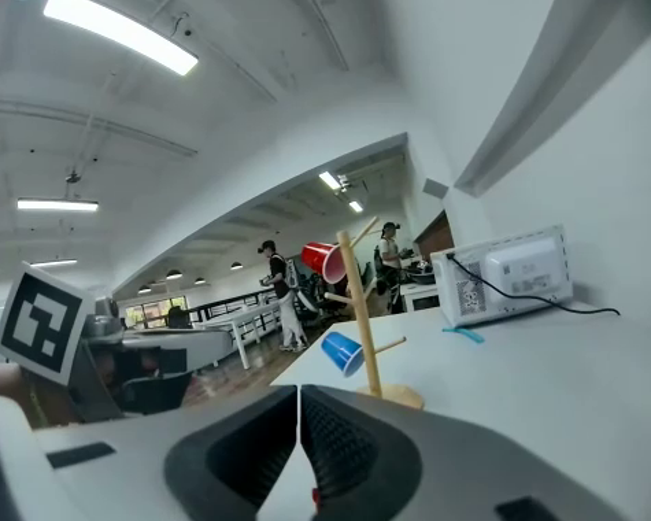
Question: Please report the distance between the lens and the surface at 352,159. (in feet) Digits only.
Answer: 7

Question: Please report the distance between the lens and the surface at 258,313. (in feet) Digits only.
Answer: 10

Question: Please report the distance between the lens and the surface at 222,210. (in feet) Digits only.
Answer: 8

